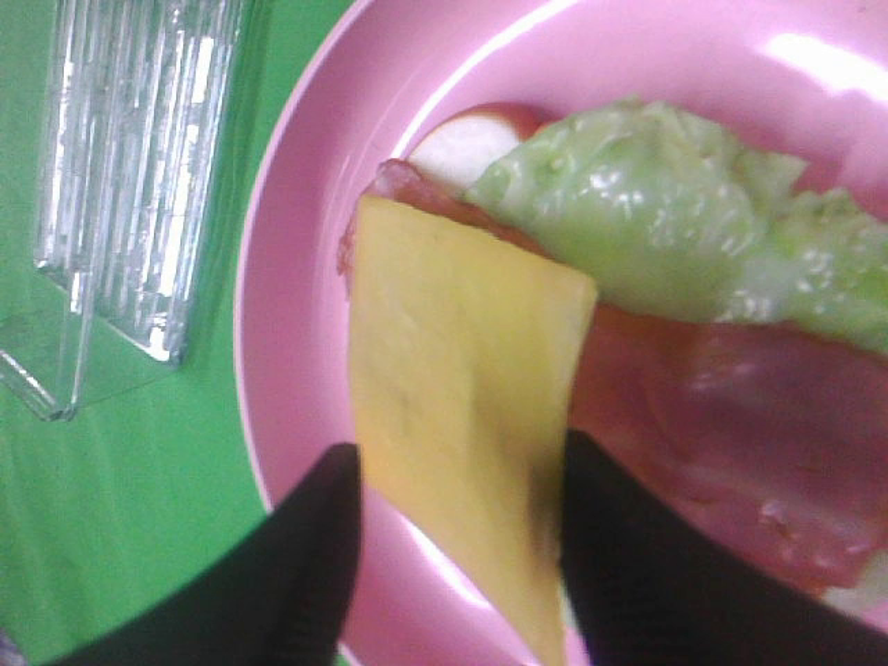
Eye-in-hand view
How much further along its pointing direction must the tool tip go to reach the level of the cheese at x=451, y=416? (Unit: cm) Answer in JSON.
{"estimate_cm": 2.3}
